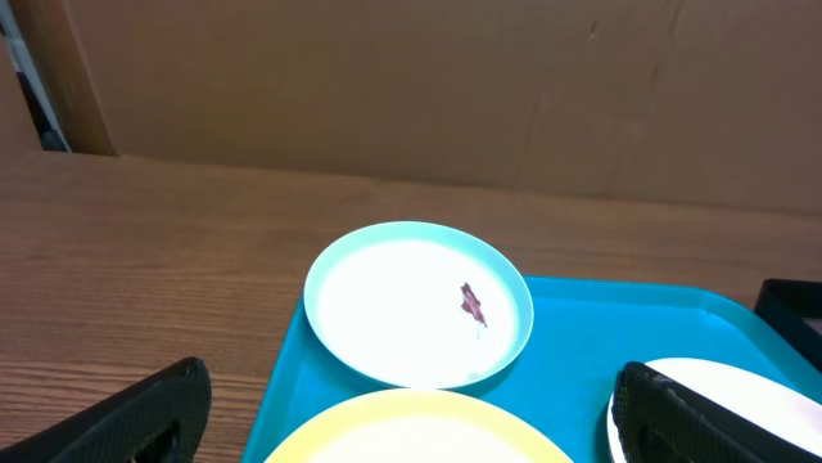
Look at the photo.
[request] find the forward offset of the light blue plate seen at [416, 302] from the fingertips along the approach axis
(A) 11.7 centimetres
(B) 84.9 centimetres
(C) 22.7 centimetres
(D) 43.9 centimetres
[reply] C
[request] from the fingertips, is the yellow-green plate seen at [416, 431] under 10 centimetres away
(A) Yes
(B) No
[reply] B
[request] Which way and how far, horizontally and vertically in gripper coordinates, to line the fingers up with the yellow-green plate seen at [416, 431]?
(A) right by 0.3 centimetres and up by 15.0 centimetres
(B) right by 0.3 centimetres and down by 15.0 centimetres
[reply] B
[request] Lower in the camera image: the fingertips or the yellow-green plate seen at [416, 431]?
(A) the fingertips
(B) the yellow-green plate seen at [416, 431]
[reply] B
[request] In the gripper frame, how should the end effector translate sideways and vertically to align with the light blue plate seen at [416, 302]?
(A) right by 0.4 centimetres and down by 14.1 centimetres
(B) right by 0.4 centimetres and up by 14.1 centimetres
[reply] A
